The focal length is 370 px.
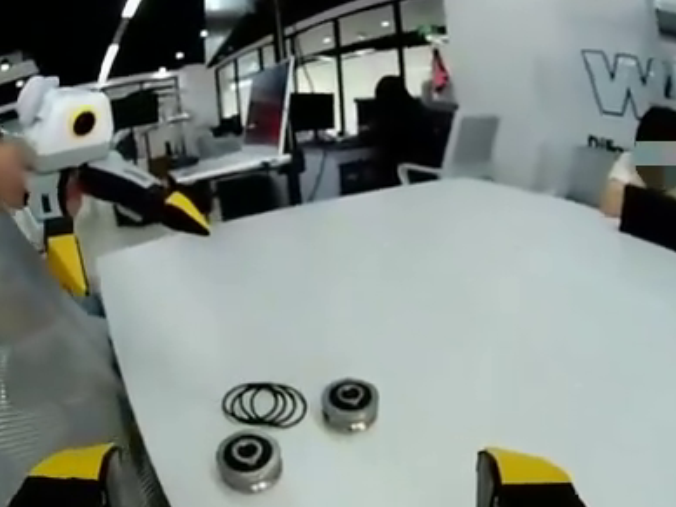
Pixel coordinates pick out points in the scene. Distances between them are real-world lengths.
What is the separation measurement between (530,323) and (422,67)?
3.200 m

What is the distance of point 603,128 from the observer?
68.95 inches

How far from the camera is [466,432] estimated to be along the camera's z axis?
0.764 ft

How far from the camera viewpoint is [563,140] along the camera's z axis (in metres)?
1.941

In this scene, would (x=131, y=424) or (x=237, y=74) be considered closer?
(x=131, y=424)

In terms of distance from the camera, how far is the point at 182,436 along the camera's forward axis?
22.4cm

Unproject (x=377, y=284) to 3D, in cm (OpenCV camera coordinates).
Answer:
(4.9, 3.9, 45.6)

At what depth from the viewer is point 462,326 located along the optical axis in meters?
0.364

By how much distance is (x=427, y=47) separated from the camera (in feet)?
9.441

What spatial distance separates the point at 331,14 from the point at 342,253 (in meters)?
3.646

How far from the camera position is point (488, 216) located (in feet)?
2.463

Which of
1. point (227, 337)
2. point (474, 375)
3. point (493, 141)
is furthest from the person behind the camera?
point (493, 141)

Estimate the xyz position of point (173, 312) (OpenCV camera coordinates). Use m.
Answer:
(-0.188, 0.067, 0.388)

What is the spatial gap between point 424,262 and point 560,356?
9.88 inches

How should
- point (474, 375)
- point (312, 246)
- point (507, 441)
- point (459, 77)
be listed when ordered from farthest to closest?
1. point (459, 77)
2. point (312, 246)
3. point (474, 375)
4. point (507, 441)

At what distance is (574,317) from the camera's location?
37.1cm

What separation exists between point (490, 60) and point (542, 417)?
8.296 ft

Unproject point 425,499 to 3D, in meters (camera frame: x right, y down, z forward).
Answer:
(0.058, 0.148, 0.184)

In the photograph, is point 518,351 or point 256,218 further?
point 256,218

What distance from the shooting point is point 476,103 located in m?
2.283

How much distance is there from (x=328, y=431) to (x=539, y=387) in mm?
185

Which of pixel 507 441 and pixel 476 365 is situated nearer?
pixel 507 441

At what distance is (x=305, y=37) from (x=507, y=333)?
4.335 meters
